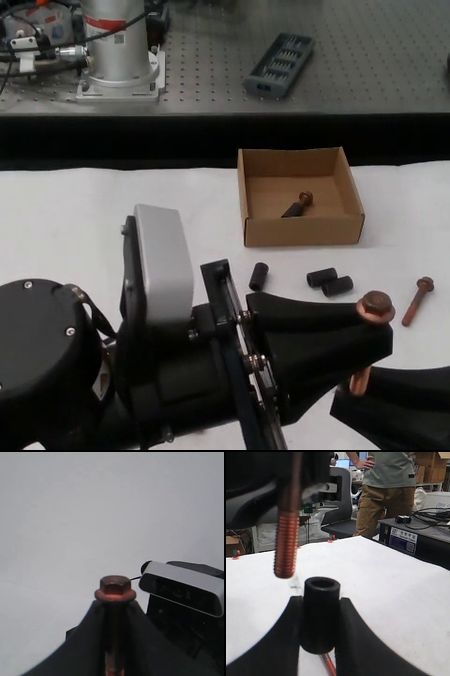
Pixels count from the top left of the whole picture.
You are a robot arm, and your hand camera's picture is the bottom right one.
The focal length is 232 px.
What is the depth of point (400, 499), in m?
1.67
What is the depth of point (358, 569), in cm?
64.9
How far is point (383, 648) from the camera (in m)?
0.08
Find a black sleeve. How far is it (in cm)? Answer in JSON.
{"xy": [321, 612], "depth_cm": 11.0}
